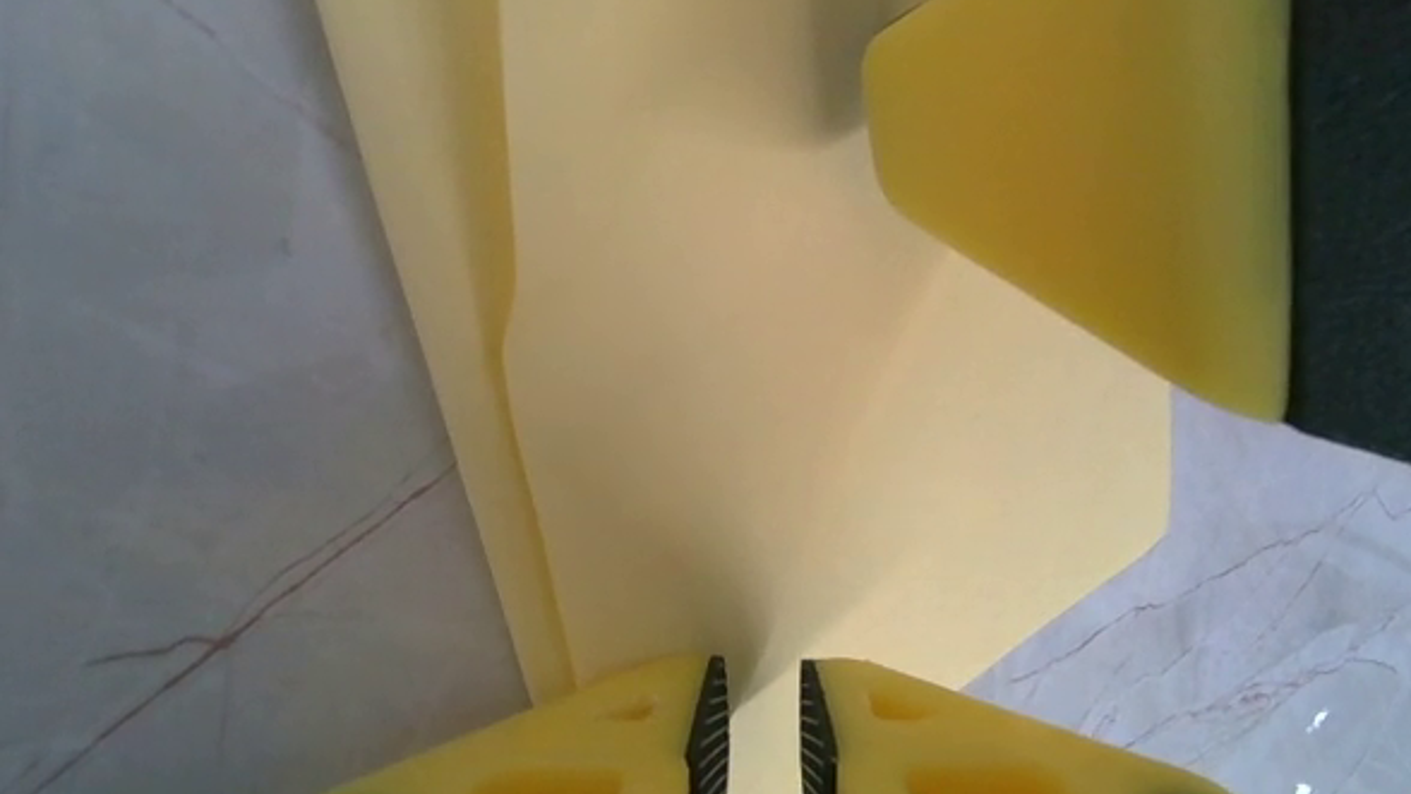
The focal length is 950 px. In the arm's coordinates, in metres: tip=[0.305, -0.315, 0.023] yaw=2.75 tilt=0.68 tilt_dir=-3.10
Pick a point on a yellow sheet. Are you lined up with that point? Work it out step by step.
Yellow sheet: at (807, 435)
Where the gripper would land if it went straight down: (735, 685)
Offset right in the image: about 0.009 m
Offset up in the image: about 0.025 m
Image right, in the arm's axes = (cos(yaw), sin(yaw)) = (cos(2.75), sin(2.75)) = (-0.924, 0.382)
Image up, in the arm's axes = (-sin(yaw), cos(yaw)) = (-0.382, -0.924)
Move = offset right * image right + offset up * image up = 0.009 * (-0.924, 0.382) + 0.025 * (-0.382, -0.924) = (-0.018, -0.020) m
Target = tip + move = (0.305, -0.315) + (-0.018, -0.020) = (0.287, -0.335) m
Distance to move = sqrt((-0.018)^2 + (-0.020)^2) = 0.027 m
Lined up (within 0.02 m)? 0.027 >= 0.02, so no
